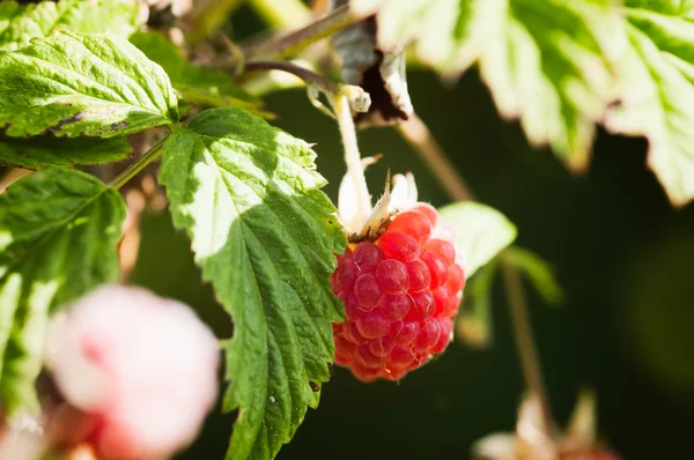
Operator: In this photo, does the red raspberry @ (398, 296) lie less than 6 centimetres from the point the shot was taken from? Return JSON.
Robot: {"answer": false}
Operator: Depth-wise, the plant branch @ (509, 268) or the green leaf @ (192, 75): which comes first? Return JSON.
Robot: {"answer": "green leaf"}
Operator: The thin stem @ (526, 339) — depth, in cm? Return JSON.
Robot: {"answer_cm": 18.2}
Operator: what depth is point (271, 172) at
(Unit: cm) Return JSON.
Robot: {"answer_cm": 12.2}
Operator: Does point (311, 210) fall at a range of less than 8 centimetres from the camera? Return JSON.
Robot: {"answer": false}
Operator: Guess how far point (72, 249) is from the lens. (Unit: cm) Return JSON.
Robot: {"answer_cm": 11.1}
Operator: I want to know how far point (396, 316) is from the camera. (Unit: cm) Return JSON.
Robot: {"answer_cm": 12.8}
